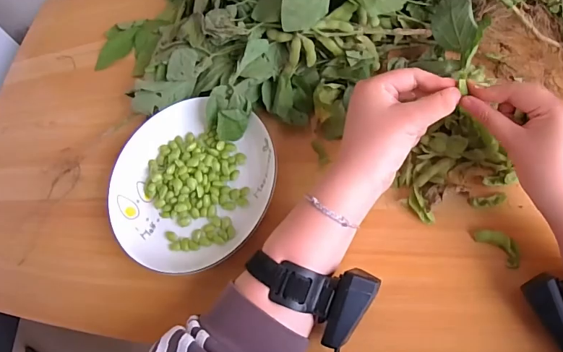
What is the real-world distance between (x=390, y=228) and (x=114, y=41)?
49.1 cm

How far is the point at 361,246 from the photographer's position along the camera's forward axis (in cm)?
43.6

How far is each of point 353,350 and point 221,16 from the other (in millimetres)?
398

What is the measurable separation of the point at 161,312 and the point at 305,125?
10.09 inches

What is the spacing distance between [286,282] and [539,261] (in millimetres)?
245

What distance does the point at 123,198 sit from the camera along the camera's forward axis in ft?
1.619

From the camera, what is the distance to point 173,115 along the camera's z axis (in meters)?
0.530

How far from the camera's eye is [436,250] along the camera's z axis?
1.336ft

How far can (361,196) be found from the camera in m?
0.358

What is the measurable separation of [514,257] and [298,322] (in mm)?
216

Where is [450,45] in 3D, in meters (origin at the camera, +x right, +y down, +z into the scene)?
(0.177, -0.146, 0.445)

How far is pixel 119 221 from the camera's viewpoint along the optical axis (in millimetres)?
480

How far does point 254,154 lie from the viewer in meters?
0.478

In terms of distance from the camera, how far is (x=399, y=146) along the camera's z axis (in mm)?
355

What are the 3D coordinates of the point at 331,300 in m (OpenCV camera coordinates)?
(0.040, 0.104, 0.361)

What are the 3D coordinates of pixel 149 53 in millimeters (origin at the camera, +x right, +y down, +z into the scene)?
(-194, -175, 600)

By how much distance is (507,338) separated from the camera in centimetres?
36.1

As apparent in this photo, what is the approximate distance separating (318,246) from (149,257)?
0.200m
